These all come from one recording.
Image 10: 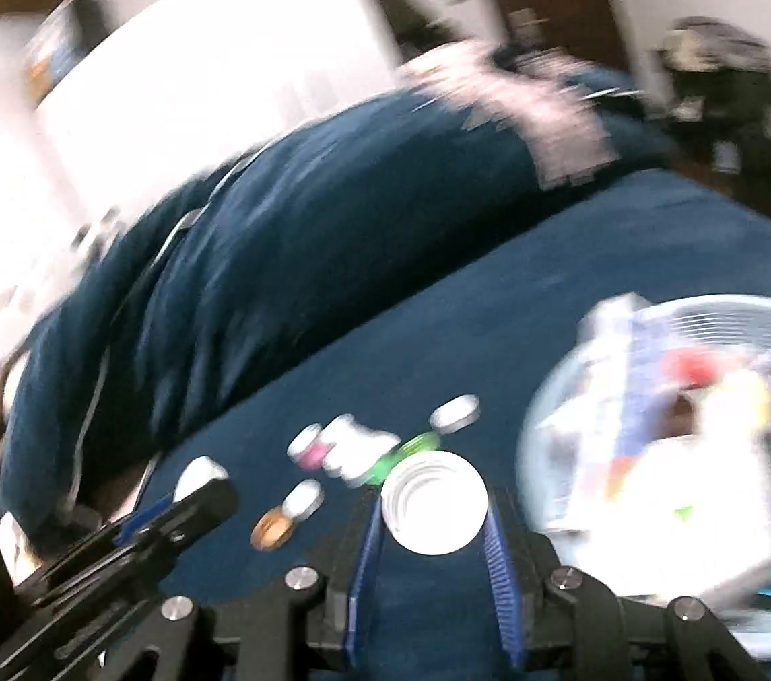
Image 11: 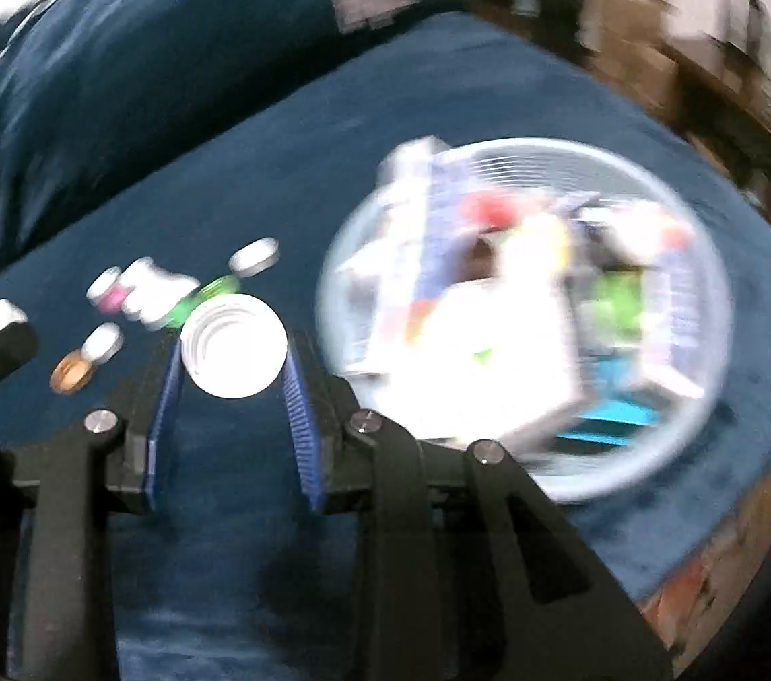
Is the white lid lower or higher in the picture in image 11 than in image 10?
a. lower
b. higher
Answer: b
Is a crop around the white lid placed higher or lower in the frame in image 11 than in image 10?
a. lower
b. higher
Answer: b
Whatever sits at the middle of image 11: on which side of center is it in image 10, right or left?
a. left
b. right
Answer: b
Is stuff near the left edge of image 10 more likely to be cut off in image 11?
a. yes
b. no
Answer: a
